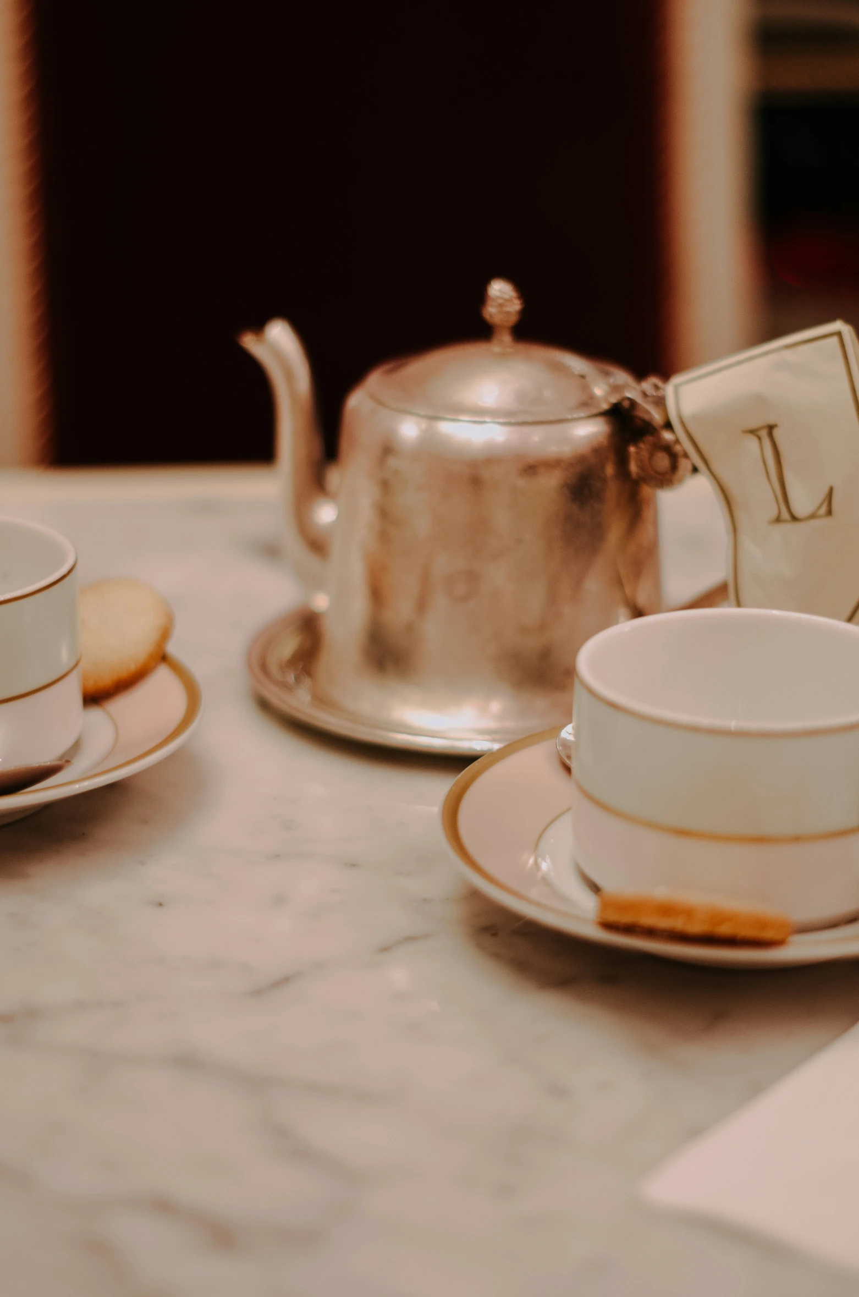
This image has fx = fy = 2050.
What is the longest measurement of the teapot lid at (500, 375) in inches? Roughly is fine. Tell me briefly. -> around 3 inches
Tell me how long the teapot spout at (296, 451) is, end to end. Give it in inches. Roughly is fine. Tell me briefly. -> Around 4 inches long.
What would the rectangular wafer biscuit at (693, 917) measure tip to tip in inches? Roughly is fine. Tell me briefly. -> 2 inches end to end.
